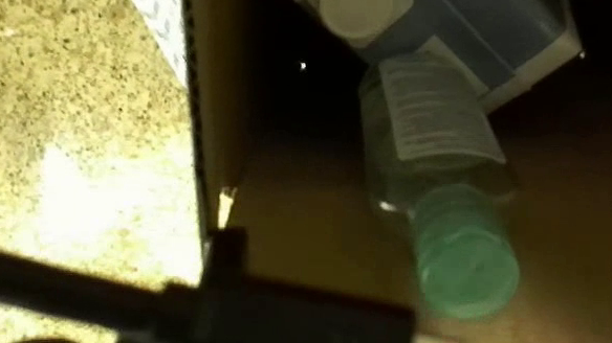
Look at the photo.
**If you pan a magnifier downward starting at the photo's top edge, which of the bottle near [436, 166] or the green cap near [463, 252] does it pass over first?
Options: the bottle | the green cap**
the bottle

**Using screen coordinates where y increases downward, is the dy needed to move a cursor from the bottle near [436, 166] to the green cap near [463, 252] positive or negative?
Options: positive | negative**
positive

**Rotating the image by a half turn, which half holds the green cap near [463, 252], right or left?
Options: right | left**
left

